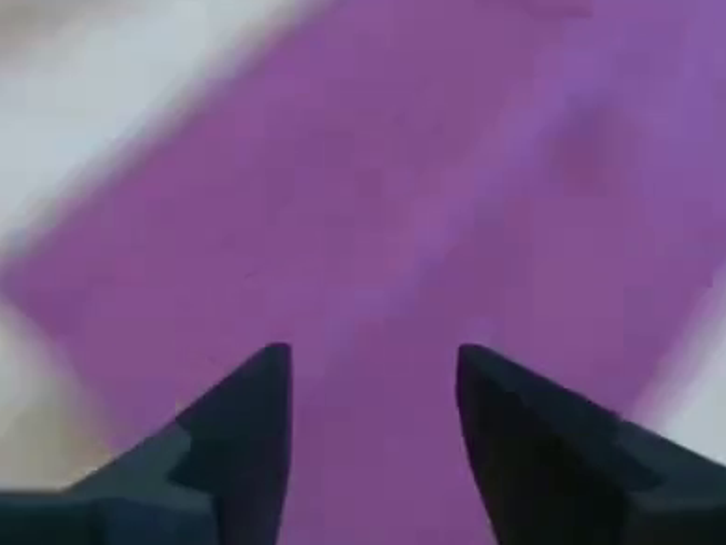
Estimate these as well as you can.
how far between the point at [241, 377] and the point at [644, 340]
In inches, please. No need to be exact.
9

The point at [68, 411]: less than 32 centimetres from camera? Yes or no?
Yes

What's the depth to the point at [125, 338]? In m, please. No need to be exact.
0.20

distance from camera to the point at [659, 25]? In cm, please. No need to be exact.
31

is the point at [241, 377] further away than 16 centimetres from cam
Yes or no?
No

